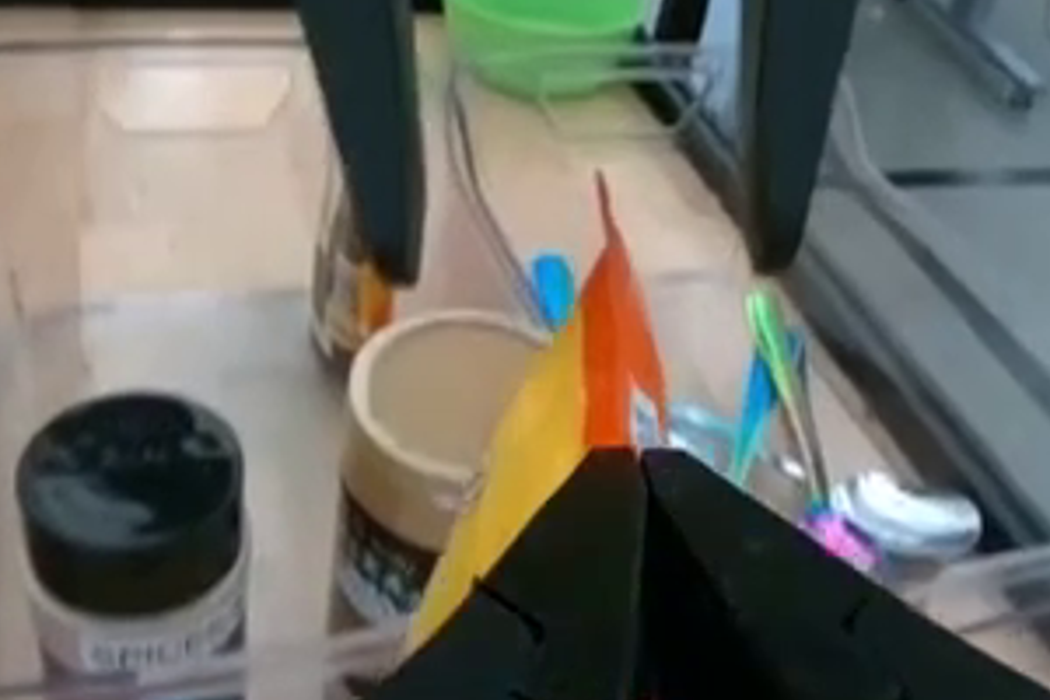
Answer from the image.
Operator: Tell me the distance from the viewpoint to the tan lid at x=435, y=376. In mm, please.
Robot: about 269 millimetres
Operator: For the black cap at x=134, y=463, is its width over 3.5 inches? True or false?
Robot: false
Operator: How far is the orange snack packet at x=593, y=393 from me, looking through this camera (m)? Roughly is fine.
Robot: about 0.12 metres
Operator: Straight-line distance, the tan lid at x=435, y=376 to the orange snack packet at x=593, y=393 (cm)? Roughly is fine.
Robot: about 15 centimetres
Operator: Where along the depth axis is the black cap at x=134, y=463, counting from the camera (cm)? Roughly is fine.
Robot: about 23 centimetres
